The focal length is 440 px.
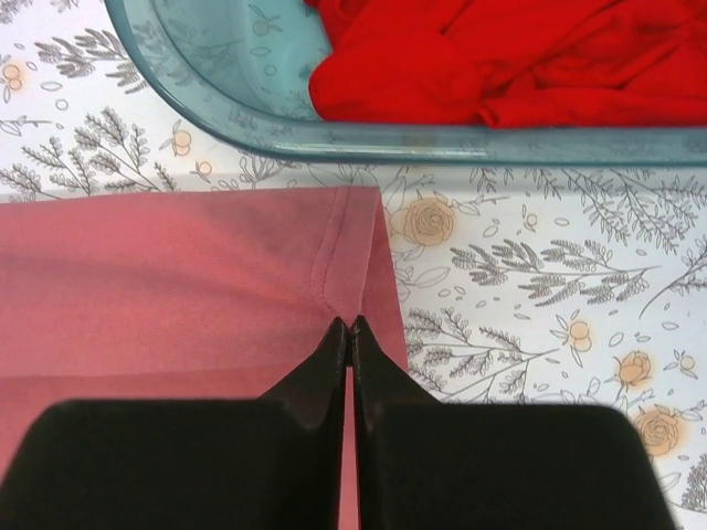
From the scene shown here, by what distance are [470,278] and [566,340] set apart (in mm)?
65

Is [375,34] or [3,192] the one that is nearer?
[375,34]

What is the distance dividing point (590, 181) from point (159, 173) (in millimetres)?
238

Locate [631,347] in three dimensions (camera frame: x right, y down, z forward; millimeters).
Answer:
(157, 44, 243)

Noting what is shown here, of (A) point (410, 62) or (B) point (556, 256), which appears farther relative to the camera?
(B) point (556, 256)

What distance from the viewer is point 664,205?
0.237 m

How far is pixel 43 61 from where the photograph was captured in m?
0.236

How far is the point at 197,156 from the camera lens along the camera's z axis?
0.239 m

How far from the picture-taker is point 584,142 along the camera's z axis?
15.2 cm

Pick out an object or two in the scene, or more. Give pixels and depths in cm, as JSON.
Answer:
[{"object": "brighter pure red crumpled t-shirt", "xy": [497, 56], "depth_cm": 18.0}, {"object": "single teal translucent plastic tub", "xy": [222, 116], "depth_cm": 15.5}]

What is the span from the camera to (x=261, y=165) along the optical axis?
23.9 centimetres

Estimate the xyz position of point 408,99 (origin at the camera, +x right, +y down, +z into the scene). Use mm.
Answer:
(22, -69, 175)

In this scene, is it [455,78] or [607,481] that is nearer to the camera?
[607,481]

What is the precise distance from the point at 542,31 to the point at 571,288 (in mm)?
133

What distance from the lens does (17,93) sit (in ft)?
0.780

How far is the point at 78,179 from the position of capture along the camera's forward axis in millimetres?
240

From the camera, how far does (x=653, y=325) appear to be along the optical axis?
24.2 centimetres

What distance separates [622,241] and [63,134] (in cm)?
31.6
